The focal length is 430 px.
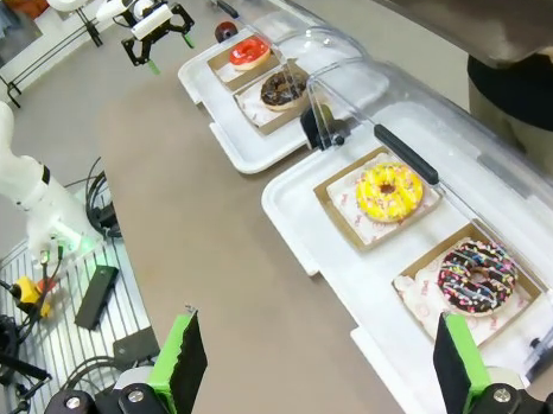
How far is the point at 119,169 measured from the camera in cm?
87.5

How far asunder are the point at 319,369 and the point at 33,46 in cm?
421.7

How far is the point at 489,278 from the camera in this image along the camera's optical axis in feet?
1.466

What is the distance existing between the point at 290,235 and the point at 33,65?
412.5 cm

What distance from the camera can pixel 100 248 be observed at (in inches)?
37.92

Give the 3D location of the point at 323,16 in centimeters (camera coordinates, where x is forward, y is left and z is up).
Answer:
(260.3, -29.5, 124.4)

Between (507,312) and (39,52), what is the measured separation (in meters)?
4.370

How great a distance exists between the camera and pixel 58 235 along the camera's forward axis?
0.936 m

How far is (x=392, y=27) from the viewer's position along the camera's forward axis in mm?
2285

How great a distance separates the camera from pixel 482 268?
45.7cm

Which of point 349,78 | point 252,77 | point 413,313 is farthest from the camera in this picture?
point 252,77

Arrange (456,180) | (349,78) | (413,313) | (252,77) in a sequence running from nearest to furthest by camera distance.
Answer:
(456,180), (413,313), (349,78), (252,77)

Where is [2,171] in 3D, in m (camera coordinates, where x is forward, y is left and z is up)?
(0.770, 0.571, 0.072)

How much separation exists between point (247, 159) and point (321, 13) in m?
2.254

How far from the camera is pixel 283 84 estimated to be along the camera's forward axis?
0.801m

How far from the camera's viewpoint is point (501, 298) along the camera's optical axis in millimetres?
431

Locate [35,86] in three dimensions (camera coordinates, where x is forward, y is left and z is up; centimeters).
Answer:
(367.5, 239.5, 118.0)

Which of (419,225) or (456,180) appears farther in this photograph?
(419,225)

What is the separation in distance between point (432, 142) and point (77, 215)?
0.862 meters

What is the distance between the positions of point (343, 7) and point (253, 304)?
2.513m

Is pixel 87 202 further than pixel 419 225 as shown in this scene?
Yes

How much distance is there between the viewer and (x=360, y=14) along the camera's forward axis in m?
2.480
